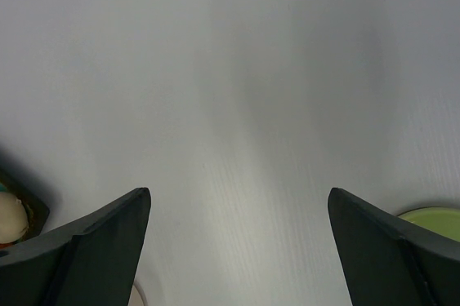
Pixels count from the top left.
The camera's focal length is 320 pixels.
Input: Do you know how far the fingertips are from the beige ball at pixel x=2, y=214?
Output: 323 millimeters.
